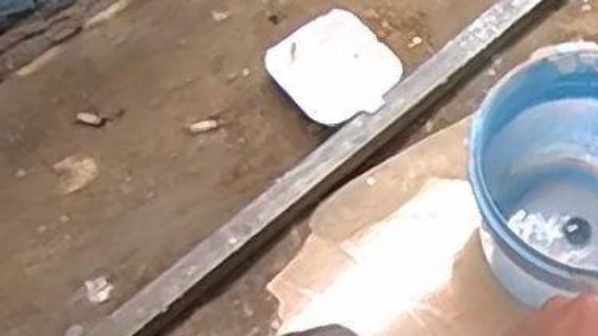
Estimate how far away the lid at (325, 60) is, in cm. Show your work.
Edges: (298, 29), (375, 111)
Physical size ≈ 12.6 cm
Size in the image = √((375 - 298)² + (111 - 29)²) = 112 px
Focal length ≈ 920 px
Distance = focal length · physical size / size in the image = 920 · 12.6 / 112 = 103.5 cm
